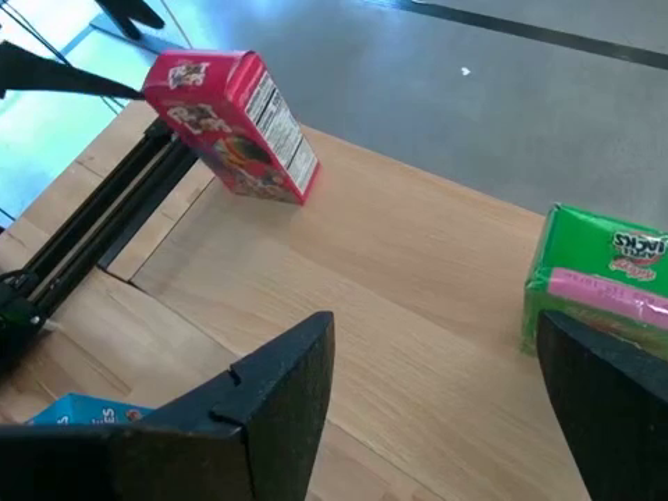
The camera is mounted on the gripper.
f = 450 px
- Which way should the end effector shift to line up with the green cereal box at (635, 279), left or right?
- right
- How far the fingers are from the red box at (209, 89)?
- 238mm
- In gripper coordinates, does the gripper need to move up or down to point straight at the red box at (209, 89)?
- up
